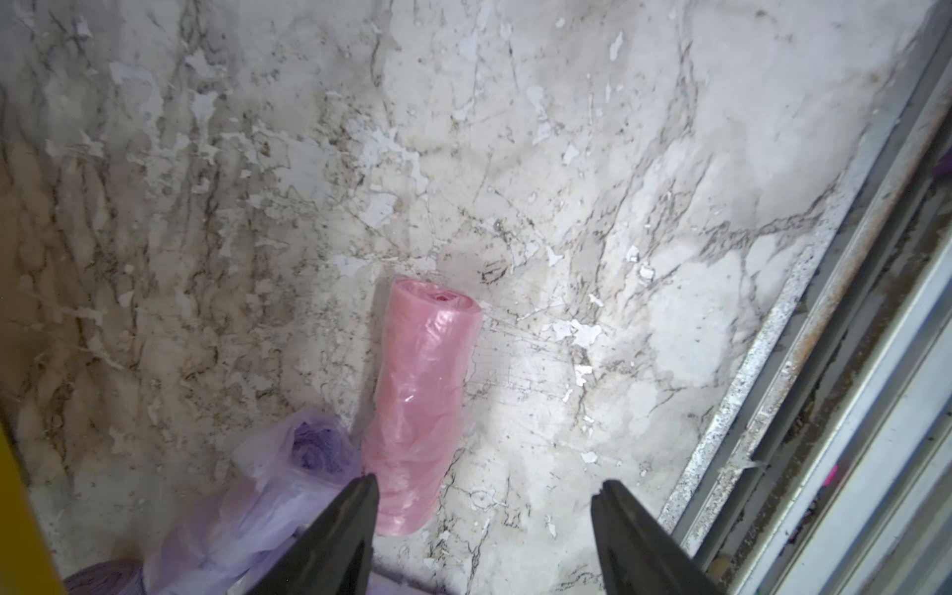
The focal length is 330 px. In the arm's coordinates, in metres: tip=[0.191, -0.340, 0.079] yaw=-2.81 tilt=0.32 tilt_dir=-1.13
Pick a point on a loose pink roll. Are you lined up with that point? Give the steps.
Loose pink roll: at (422, 402)
Spot straight below the gripper: (485, 394)
Gap right in the image ≈ -0.023 m
Gap up in the image ≈ 0.010 m, ignoring height (the point only appears below the landing spot because of the viewpoint)
Image right, in the arm's axes = (cos(yaw), sin(yaw)) = (cos(-2.81), sin(-2.81)) = (-0.946, -0.326)
Image up, in the arm's axes = (-sin(yaw), cos(yaw)) = (0.326, -0.946)
Move = gap right × image right + gap up × image up = -0.023 × (-0.946, -0.326) + 0.010 × (0.326, -0.946) = (0.025, -0.002) m
Target = tip + move = (0.191, -0.340) + (0.025, -0.002) = (0.216, -0.342) m
Length of the move = √(0.025² + (-0.002)²) = 0.025 m
Lined up (within 0.02 m)? 0.025 ≥ 0.02, so no
